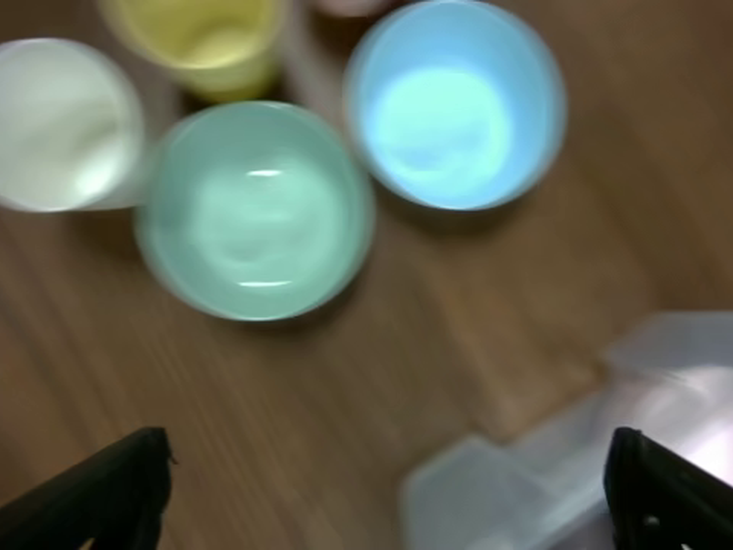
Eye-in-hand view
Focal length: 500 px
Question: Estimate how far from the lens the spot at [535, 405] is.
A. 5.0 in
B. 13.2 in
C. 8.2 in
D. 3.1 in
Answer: B.

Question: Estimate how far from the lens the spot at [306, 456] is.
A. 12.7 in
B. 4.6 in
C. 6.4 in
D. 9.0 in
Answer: A.

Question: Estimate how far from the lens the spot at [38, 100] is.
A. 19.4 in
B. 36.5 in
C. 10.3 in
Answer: C.

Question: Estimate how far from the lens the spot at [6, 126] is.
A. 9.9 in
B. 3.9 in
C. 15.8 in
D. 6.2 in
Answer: A.

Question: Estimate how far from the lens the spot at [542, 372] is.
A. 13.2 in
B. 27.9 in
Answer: A.

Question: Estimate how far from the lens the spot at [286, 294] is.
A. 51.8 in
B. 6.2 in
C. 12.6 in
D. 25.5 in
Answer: C.

